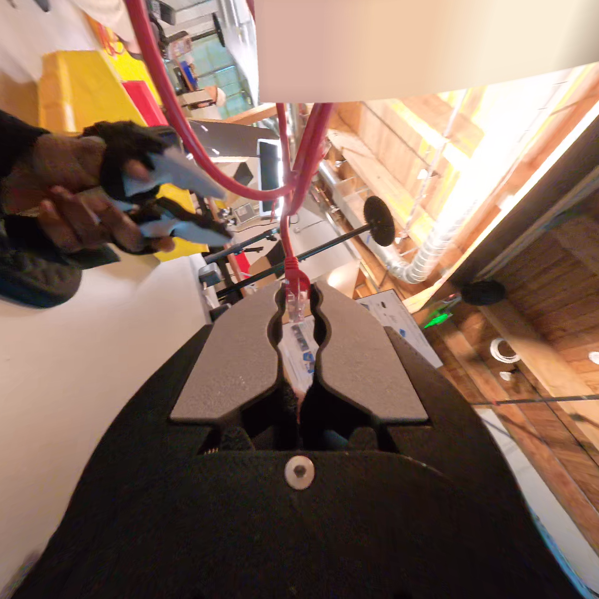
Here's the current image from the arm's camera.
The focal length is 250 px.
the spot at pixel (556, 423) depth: 315.0 centimetres
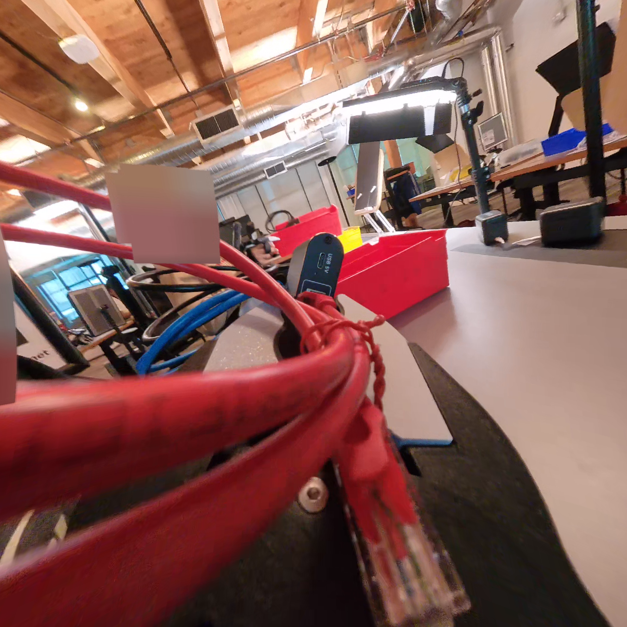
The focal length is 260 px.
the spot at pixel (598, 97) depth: 104.9 centimetres
